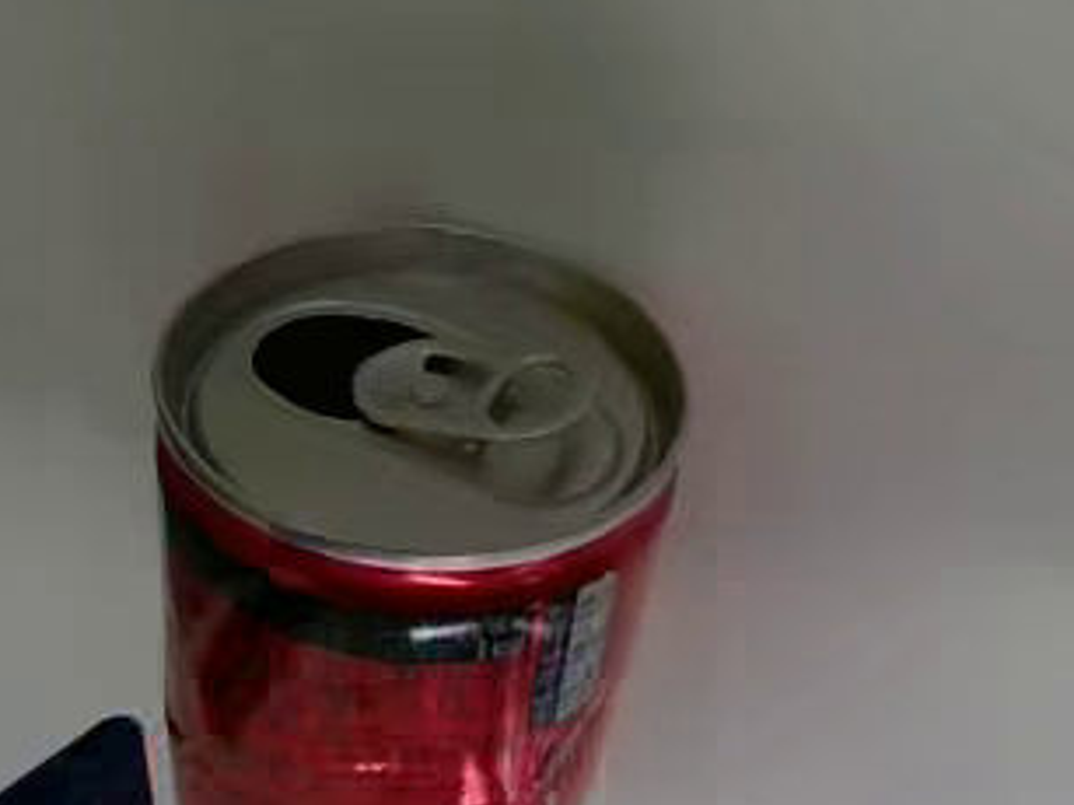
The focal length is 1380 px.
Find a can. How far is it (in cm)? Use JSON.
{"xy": [407, 547], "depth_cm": 12.2}
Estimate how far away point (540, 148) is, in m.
0.152
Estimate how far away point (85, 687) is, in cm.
22.7
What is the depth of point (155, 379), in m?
0.134
